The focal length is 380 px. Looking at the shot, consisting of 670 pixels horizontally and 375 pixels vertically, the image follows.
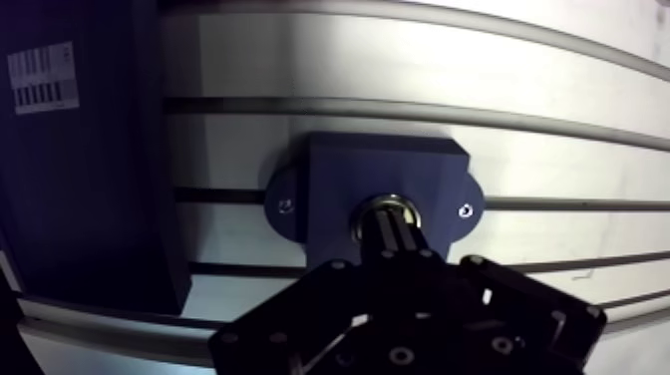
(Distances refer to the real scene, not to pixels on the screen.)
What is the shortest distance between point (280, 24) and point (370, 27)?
41mm

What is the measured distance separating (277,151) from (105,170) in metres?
0.096

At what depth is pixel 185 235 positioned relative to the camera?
0.213 meters

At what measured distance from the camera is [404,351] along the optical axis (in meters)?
0.082

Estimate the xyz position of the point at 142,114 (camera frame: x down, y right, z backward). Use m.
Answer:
(-0.033, -0.076, -0.149)

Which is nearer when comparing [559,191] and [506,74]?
[506,74]

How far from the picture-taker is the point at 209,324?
0.810 ft

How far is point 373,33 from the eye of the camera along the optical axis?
0.545ft

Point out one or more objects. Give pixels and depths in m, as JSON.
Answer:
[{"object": "slotted table", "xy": [558, 109], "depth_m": 0.181}, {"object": "bearing", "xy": [382, 202], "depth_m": 0.173}, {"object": "dark tray", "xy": [79, 180], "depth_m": 0.187}, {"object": "dark blue housing", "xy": [329, 180], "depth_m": 0.172}]

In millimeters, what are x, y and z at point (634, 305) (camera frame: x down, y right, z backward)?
(109, 301, -263)

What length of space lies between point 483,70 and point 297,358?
157 millimetres

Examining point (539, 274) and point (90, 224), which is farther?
point (539, 274)

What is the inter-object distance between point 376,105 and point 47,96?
178mm

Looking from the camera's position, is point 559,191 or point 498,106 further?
point 559,191

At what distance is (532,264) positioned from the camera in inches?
9.25

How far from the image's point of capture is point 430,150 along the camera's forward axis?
0.173m

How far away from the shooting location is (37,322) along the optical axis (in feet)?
0.810

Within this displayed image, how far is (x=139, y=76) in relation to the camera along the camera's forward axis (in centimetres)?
14.3
